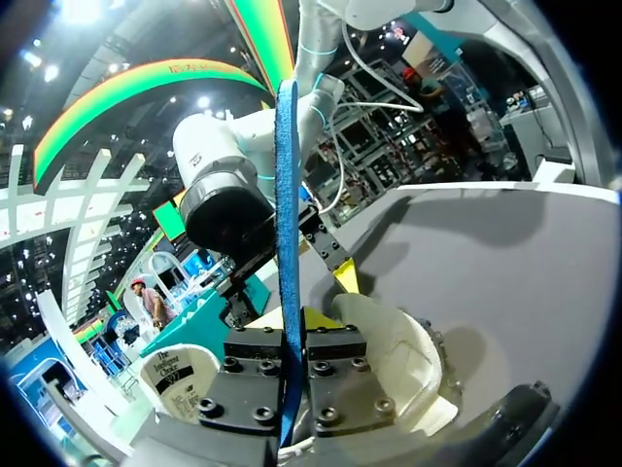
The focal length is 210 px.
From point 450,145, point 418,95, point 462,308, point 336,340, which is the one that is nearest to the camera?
point 336,340

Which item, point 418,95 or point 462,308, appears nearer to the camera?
point 462,308

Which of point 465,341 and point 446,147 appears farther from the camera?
point 446,147

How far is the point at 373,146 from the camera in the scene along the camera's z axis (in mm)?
2081

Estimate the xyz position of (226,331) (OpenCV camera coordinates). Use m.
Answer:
(-0.165, 0.210, 0.384)

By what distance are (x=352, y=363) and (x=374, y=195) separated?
2.328 metres

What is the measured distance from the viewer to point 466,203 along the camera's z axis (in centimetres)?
30.5

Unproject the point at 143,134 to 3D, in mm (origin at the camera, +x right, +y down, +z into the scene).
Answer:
(-4350, -2656, 3814)

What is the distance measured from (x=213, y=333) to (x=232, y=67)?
5.738m

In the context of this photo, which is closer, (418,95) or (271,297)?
(271,297)

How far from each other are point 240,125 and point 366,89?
2.383m

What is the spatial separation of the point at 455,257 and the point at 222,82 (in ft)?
18.806

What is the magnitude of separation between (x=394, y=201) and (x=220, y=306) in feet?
2.072

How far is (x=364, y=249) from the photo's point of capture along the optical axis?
488mm

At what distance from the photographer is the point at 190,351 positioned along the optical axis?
0.372 ft

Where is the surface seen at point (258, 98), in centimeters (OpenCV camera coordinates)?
(-140.2, -408.0, 519.8)

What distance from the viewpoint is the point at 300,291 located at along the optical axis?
52.0 cm

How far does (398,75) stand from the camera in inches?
71.05

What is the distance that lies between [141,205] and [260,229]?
842.0 cm

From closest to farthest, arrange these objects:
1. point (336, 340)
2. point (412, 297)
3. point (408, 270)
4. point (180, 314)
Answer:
1. point (336, 340)
2. point (412, 297)
3. point (408, 270)
4. point (180, 314)

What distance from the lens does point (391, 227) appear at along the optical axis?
0.497 metres

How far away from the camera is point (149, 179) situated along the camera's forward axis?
5.359 metres

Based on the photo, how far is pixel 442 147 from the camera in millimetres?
2121
